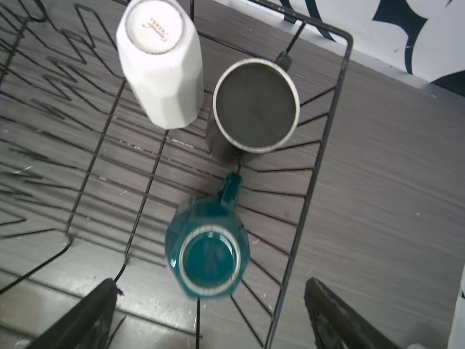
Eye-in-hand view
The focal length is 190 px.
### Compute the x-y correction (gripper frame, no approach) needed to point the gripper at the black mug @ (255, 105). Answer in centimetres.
The gripper should go 4.2 centimetres right and 6.2 centimetres up.

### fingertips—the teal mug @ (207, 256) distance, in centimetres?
5.4 centimetres in a straight line.

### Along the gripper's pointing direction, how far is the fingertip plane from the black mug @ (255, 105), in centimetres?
12.3 centimetres along the approach axis.

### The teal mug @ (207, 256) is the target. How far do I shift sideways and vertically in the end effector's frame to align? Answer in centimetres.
In gripper coordinates, pointing the fingers straight at the teal mug @ (207, 256) calls for a shift of 0.2 centimetres left and 3.0 centimetres down.

